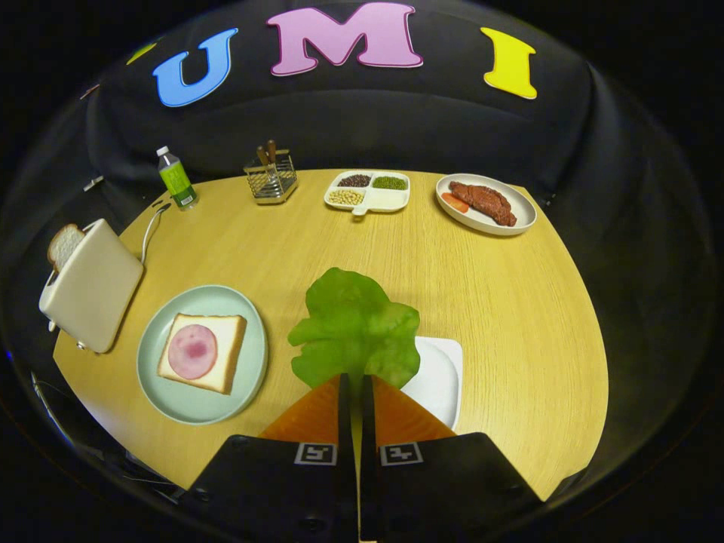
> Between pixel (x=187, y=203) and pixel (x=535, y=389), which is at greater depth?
The more distant is pixel (x=187, y=203).
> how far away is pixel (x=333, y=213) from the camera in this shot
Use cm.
44.1 cm.
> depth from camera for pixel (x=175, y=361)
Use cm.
20.6 cm or so.
